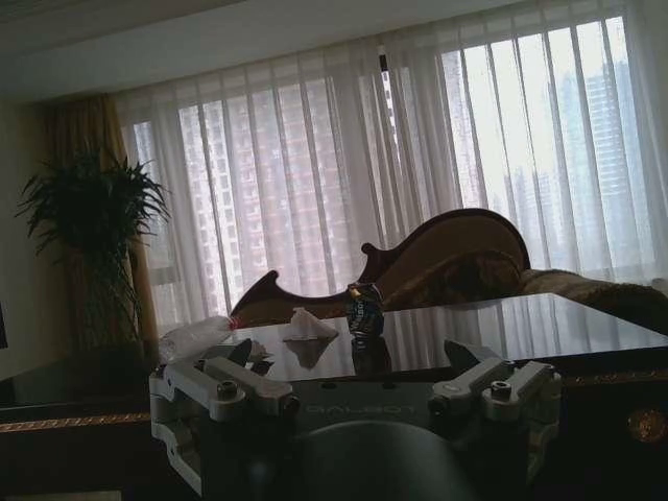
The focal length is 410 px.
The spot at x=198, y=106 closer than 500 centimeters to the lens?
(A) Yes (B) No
A
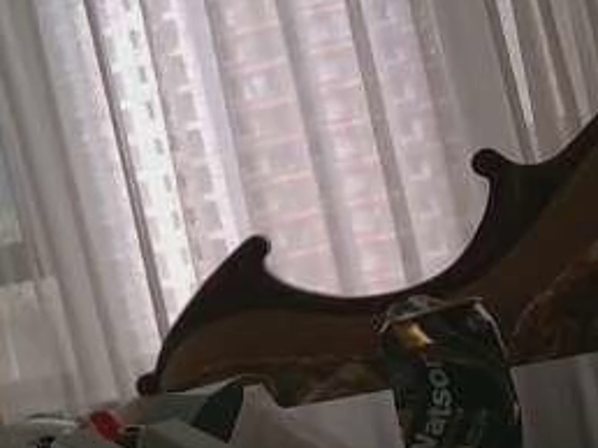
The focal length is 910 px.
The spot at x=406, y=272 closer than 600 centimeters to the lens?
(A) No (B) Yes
B
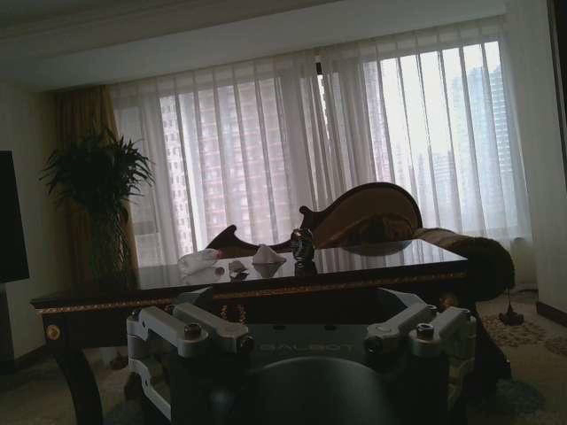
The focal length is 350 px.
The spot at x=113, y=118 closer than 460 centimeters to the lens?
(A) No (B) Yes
B
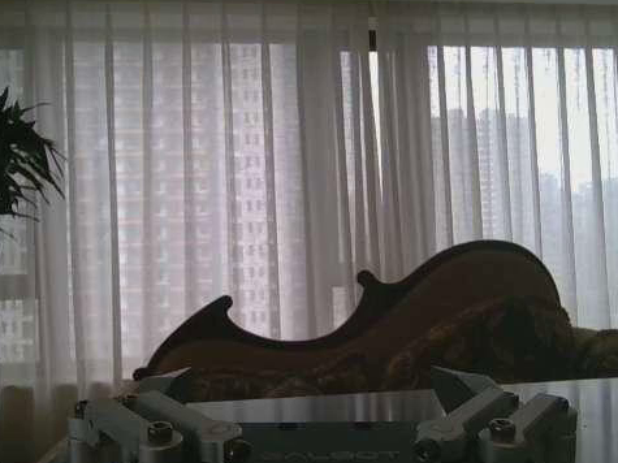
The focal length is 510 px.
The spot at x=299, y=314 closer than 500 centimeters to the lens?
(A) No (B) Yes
B
